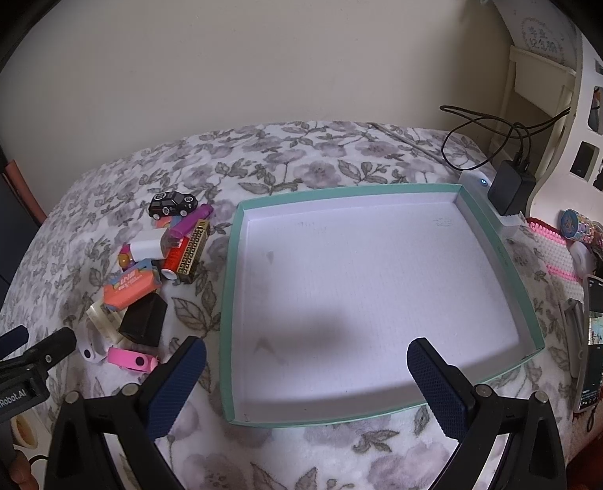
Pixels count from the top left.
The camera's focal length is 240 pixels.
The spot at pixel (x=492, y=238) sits 21.9cm from the camera.
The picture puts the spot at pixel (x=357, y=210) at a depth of 28.8cm.
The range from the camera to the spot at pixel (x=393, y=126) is 45.1cm.
